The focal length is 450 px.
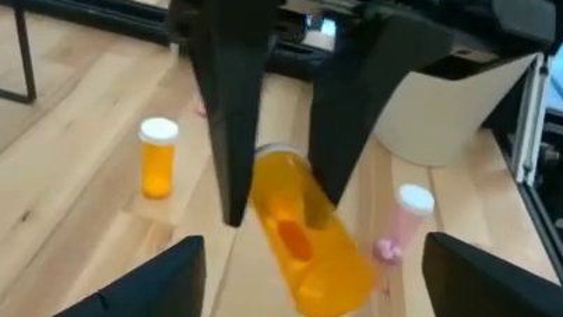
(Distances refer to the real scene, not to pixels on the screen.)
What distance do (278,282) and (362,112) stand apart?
0.193 m

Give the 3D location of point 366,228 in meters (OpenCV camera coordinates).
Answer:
(0.072, 0.060, 0.384)

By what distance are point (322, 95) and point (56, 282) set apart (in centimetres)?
21.3

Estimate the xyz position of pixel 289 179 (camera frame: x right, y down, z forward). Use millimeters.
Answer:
(3, 7, 150)

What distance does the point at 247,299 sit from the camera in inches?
11.80

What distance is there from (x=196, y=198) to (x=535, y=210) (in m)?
0.343

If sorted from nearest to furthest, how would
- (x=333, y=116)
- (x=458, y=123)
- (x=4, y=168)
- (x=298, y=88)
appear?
(x=333, y=116)
(x=4, y=168)
(x=458, y=123)
(x=298, y=88)

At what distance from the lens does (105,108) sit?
44.0 centimetres

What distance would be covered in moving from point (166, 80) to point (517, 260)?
15.64 inches

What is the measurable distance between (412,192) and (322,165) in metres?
0.190

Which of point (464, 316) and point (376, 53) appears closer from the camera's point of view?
point (464, 316)

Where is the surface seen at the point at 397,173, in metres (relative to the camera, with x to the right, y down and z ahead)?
(0.118, 0.016, 0.462)

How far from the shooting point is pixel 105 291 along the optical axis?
7.4cm

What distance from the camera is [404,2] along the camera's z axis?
167 millimetres

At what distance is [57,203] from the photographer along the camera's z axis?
33.1cm

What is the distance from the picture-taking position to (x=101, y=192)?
1.150 ft

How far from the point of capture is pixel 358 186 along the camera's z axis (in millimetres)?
430

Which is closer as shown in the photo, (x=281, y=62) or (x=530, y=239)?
(x=530, y=239)

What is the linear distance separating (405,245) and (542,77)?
30.8 centimetres

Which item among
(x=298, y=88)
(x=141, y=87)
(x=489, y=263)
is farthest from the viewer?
(x=298, y=88)

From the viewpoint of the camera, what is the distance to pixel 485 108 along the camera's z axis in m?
0.445

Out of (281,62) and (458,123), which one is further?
(281,62)

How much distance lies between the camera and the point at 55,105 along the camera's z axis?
16.79 inches
